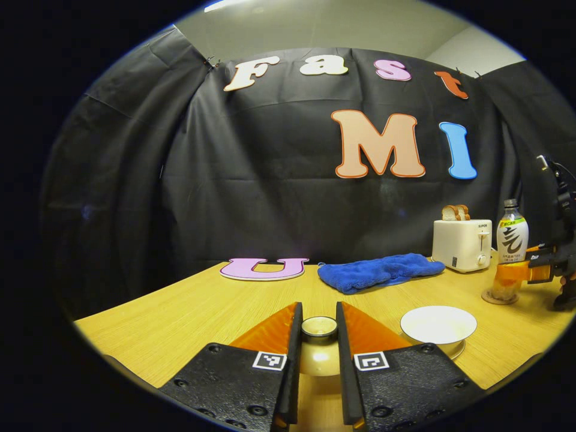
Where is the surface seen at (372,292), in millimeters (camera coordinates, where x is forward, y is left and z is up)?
(355, -177, -190)

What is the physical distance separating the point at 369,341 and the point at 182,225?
75.7 centimetres

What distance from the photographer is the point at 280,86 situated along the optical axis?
693 mm

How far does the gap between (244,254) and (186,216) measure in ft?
0.944

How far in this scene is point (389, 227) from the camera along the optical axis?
25.03 inches

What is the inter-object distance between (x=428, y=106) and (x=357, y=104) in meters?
0.356

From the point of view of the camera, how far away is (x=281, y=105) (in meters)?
0.687

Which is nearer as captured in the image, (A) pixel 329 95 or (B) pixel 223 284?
(B) pixel 223 284

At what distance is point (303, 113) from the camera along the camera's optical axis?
0.671 metres

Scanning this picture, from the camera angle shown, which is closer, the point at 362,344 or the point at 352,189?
the point at 362,344

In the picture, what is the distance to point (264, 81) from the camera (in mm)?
708

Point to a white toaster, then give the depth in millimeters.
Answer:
(464, 244), 337 millimeters

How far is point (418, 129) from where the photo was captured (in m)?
0.584

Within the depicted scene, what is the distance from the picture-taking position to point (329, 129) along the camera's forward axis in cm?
65.3

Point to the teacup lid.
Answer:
(320,345)

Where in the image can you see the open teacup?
(438, 325)

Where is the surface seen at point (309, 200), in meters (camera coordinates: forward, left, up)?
(0.689, -0.076, 0.065)

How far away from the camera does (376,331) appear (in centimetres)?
9.2

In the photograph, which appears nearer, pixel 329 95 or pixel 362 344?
pixel 362 344

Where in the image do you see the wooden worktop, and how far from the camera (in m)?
(188, 312), 0.260 m

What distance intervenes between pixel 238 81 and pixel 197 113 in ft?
0.942

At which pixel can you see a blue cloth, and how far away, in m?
(378, 272), 0.387 m
